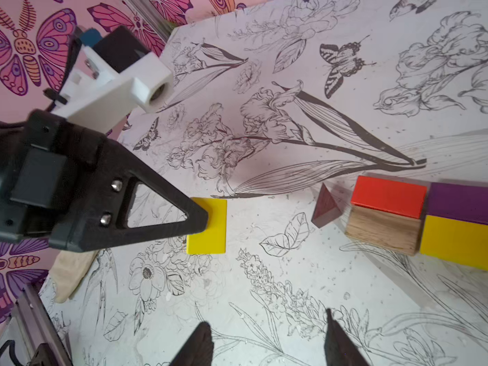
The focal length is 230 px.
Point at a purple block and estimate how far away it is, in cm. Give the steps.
Pixel: (487, 205)
Opposite edges: (473, 222), (478, 186)
Apparent size = √((478 - 473)² + (222 - 186)²) = 36 px
Actual size ≈ 2.9 cm
Depth = focal length × actual size / apparent size = 230 × 2.9 / 36 = 18.5 cm
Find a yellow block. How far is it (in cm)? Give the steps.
Pixel: (487, 247)
Opposite edges: (469, 265), (477, 223)
Apparent size = √((477 - 469)² + (265 - 223)²) = 43 px
Actual size ≈ 3.2 cm
Depth = focal length × actual size / apparent size = 230 × 3.2 / 43 = 17.1 cm
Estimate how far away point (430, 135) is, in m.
0.23
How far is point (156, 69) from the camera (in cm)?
17.2
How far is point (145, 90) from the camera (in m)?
0.17
